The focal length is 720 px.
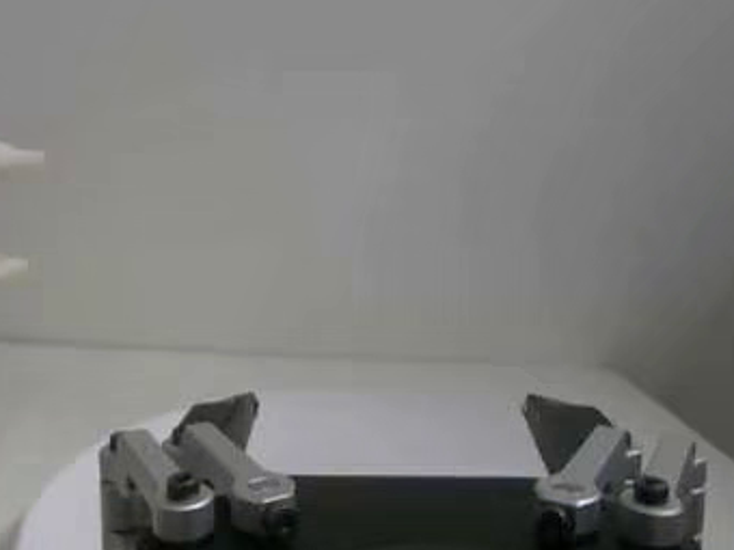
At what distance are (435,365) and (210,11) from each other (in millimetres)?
398

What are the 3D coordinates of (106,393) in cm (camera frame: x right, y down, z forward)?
(-20.8, 9.4, 57.2)

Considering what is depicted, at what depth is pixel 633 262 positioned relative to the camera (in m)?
0.696

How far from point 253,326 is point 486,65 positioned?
333 mm

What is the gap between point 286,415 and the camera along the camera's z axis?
0.483 m

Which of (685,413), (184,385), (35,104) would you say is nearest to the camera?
(184,385)

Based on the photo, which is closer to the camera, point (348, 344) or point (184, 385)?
point (184, 385)

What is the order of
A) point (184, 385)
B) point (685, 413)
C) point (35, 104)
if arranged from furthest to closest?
point (685, 413) > point (35, 104) > point (184, 385)

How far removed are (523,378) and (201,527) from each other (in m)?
0.555

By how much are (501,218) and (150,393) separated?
1.164 feet

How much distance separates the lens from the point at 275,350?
70.7 cm

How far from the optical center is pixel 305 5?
64.7 cm

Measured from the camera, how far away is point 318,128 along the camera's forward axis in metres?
0.667

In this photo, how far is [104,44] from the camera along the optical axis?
0.656m

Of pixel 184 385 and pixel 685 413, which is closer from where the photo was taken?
pixel 184 385

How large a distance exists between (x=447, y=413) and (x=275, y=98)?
335 mm

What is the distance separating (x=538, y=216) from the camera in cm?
68.5

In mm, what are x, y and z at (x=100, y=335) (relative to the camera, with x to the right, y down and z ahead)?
(-261, 59, 700)

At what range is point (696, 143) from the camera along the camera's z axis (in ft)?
2.214

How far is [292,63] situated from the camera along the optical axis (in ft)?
2.154

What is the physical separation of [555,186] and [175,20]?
1.278ft

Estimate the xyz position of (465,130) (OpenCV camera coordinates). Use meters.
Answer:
(0.092, -0.136, 0.668)
